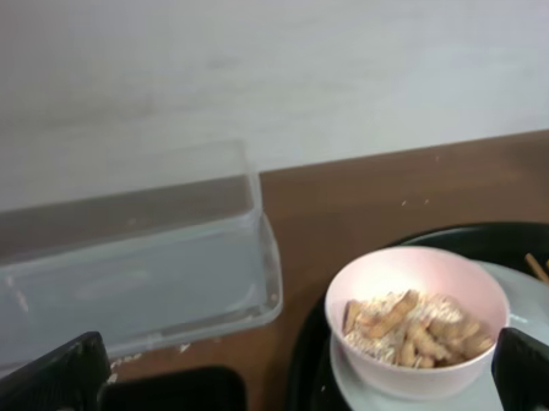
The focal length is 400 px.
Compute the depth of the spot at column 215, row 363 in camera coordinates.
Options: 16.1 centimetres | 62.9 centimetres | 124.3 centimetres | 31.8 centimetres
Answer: 31.8 centimetres
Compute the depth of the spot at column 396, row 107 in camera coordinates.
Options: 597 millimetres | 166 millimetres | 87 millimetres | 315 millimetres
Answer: 597 millimetres
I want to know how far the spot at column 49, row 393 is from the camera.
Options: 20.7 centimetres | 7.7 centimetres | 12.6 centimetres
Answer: 7.7 centimetres
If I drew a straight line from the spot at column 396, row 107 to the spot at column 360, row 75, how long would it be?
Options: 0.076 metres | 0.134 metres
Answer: 0.076 metres
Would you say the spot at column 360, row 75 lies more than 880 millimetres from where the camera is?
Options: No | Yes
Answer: No
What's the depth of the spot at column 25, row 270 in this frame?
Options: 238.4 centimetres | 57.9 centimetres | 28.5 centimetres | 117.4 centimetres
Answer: 28.5 centimetres
